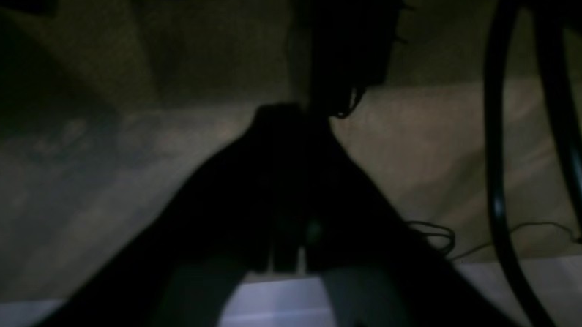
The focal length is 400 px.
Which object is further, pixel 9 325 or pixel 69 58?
pixel 9 325

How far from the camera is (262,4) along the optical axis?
598 mm

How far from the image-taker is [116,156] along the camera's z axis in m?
0.79

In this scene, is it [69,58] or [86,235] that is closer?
[69,58]

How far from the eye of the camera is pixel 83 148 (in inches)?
30.14

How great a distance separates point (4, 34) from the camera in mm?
594

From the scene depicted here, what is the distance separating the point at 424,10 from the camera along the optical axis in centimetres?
66.0

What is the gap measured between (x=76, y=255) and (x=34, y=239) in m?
0.11

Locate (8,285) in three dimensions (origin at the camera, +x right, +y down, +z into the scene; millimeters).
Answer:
(-785, 340, 1083)

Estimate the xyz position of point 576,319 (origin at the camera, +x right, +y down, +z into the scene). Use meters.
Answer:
(0.852, 0.466, 1.209)

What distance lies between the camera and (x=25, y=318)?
1.13m

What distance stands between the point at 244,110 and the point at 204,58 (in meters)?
0.13

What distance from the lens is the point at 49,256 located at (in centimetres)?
100.0

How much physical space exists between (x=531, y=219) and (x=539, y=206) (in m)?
0.06

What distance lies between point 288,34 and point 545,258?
3.917 feet

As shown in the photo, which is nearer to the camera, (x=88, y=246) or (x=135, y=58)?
(x=135, y=58)

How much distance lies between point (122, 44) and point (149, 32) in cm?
5.1

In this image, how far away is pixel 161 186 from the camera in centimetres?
85.8

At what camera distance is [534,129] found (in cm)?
90.3

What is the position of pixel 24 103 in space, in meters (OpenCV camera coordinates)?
(-0.471, -0.106, 0.686)

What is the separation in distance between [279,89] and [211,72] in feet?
0.41
